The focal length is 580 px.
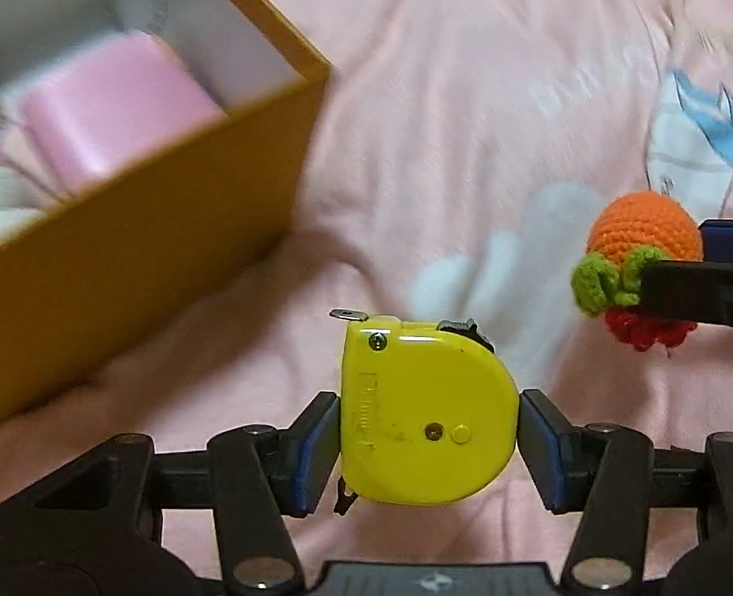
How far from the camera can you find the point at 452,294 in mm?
248

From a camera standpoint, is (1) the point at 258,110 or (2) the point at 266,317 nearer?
(1) the point at 258,110

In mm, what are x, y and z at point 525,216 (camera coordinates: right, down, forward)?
(71, -36, 251)

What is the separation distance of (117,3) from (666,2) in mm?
347

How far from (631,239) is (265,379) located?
150 millimetres

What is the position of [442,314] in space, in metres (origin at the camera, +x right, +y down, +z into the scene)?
(0.032, 0.007, 0.246)

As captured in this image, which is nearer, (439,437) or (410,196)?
(439,437)

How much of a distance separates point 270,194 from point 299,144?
2.6 centimetres

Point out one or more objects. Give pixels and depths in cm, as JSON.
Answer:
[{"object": "yellow tape measure", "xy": [429, 416], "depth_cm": 13.7}, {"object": "open orange-brown box", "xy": [69, 292], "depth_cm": 18.0}, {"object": "pink block", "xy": [116, 122], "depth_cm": 21.7}]

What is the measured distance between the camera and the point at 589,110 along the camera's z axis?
252 millimetres

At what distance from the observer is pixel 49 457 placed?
20.3cm

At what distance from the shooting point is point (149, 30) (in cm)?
30.0

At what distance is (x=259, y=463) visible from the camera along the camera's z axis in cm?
9.4

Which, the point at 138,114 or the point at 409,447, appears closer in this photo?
the point at 409,447

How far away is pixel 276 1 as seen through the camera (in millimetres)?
297

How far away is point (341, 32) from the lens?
292 mm

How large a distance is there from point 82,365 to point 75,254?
2.85 inches

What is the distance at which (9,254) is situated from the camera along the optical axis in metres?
0.143
